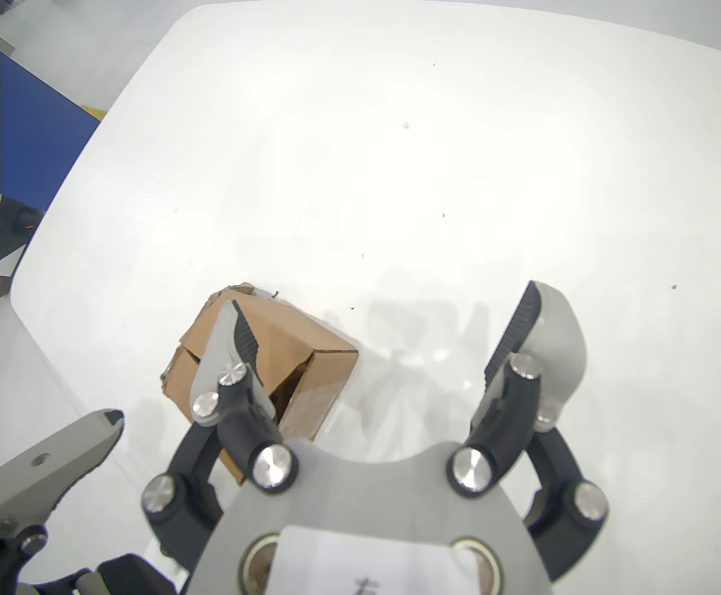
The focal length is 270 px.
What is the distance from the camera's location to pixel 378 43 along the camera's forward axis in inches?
12.04

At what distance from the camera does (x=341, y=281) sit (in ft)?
0.78

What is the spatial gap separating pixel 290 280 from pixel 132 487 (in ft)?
0.84

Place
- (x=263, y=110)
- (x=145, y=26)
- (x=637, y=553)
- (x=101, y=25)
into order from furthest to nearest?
1. (x=101, y=25)
2. (x=145, y=26)
3. (x=263, y=110)
4. (x=637, y=553)

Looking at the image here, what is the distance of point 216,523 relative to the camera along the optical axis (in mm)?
62

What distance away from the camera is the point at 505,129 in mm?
240

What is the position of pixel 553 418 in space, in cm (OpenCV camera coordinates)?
(5.1, 3.7, 7.3)

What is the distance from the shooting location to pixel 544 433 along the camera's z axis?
0.08 metres

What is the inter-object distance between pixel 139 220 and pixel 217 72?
23.8cm

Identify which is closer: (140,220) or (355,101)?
(355,101)

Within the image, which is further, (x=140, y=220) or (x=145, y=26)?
(x=145, y=26)

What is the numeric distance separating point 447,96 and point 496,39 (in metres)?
0.09

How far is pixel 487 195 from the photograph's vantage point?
0.23m

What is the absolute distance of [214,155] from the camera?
1.054 feet

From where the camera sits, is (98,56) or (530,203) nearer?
(530,203)

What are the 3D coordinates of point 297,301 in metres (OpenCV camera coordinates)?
(-0.062, 0.016, 0.244)

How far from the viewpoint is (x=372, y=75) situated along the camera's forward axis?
0.964ft

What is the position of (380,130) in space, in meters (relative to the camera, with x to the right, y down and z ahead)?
(0.014, -0.156, 0.272)

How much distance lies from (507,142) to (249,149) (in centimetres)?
27.3

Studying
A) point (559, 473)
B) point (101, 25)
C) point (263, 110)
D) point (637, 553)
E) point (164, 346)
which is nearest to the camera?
point (559, 473)

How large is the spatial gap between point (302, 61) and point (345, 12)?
91 mm

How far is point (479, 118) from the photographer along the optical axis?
0.25 meters

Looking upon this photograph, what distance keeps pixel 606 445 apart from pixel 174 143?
1.767 feet
